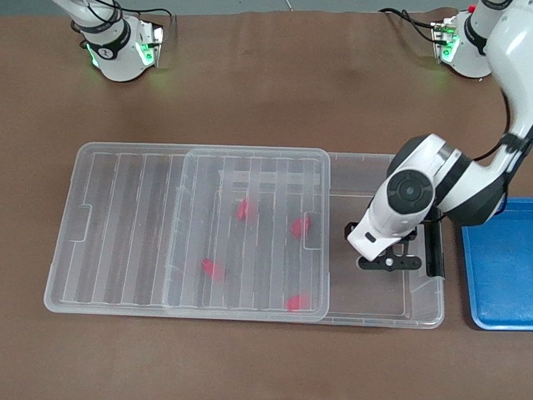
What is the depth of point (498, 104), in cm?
125.2
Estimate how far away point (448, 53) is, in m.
1.290
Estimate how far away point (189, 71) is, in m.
1.319
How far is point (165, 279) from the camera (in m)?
0.901
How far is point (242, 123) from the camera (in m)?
1.250
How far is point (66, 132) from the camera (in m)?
1.248
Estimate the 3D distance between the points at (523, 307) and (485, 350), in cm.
14.7
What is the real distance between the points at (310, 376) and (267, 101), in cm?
76.2
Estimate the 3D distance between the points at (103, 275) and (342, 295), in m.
0.547
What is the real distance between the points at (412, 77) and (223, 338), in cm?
92.2
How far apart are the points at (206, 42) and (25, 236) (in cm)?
76.8
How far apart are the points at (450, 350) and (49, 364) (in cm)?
95.2
